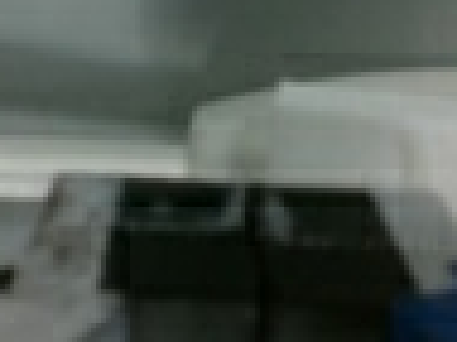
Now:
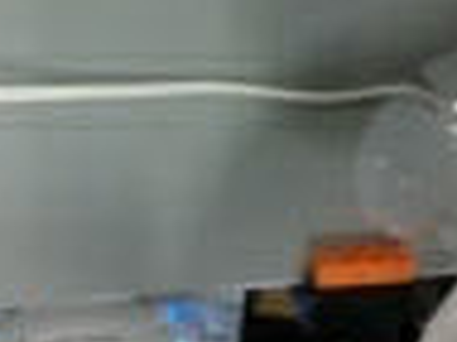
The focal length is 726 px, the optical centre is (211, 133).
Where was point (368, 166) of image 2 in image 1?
out of view
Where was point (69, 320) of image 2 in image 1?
out of view
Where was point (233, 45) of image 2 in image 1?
out of view
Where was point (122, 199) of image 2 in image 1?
out of view
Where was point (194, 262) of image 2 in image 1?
out of view
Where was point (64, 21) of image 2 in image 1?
out of view
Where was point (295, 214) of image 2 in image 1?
out of view
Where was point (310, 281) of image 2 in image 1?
out of view
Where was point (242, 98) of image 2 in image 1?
out of view
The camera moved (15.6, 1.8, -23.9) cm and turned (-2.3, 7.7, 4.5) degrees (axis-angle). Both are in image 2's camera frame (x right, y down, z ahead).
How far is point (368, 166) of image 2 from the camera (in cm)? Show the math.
In image 1: out of view, so can't triangulate
Estimated depth ≈ 38.9 cm
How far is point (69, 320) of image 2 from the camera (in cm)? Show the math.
In image 1: out of view, so can't triangulate
Estimated depth ≈ 50.9 cm
